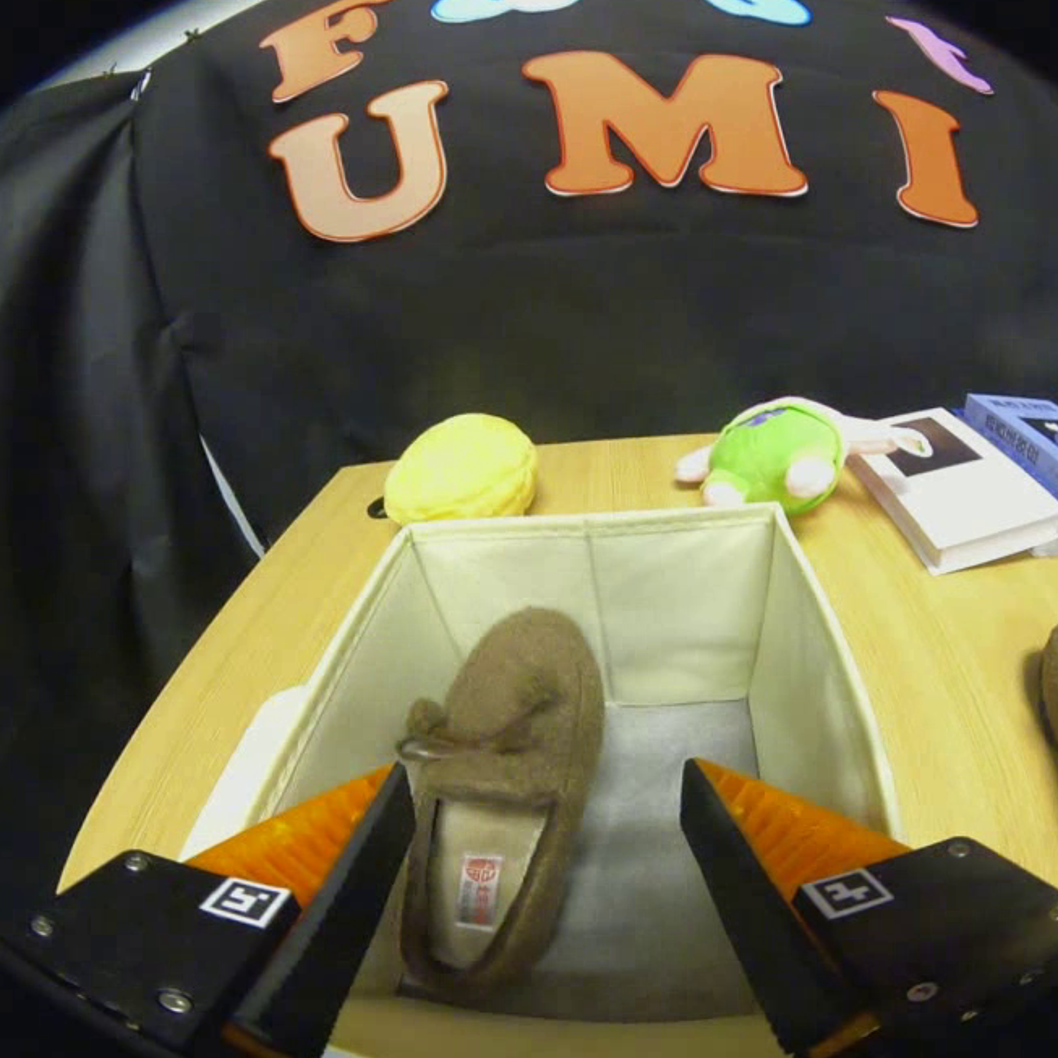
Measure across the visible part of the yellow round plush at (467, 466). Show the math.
Physical size ≈ 16.3 cm
Edges: (388, 473), (538, 460)
Apparent size = √((538 − 388)² + (473 − 460)²) = 151 px
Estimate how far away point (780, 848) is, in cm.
8.9
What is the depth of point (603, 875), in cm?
25.3
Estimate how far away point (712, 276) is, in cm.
61.8
